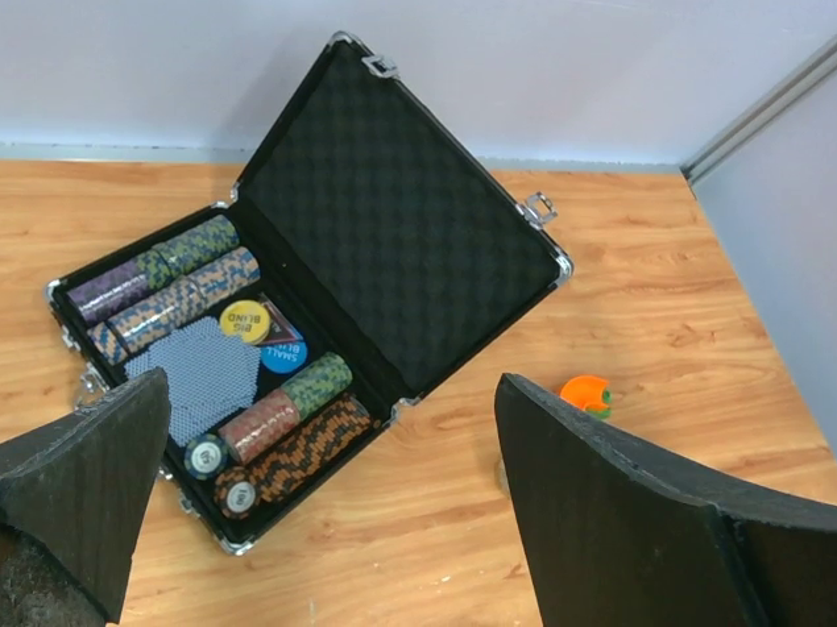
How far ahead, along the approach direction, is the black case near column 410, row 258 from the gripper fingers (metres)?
Estimated 0.298 metres.
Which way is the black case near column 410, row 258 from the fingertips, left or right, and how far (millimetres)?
My estimate is 69 millimetres right.
